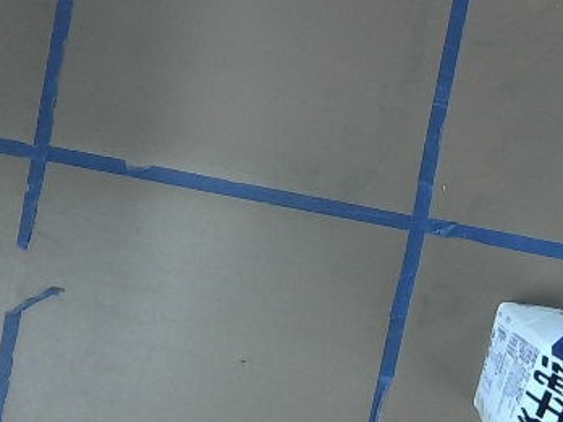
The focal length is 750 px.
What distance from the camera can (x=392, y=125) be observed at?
18.59 inches

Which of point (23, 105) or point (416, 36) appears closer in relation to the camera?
point (416, 36)

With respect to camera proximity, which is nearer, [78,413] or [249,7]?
[249,7]

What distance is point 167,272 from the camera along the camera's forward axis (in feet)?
1.64

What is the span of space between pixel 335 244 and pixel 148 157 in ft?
0.43

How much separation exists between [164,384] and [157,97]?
18.6cm

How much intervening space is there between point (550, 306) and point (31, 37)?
0.37 metres

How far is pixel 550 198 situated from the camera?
46.3 cm

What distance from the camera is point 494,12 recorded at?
45.7cm

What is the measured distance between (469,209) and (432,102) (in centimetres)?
7.2

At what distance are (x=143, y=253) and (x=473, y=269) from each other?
213 millimetres

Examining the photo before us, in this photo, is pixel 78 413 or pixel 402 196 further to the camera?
pixel 78 413

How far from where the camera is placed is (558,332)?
1.226 ft

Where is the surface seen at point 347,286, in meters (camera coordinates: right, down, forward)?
(0.042, 0.049, 0.486)

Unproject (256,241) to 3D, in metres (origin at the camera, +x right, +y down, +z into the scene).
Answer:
(-0.016, 0.020, 0.490)

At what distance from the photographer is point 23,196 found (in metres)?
0.51

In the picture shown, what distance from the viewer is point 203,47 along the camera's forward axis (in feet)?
1.58

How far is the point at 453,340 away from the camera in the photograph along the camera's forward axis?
48.0cm

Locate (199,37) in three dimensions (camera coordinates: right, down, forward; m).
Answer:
(-0.051, -0.109, 0.483)

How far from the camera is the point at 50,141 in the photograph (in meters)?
0.50

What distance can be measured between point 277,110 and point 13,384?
24.9 cm
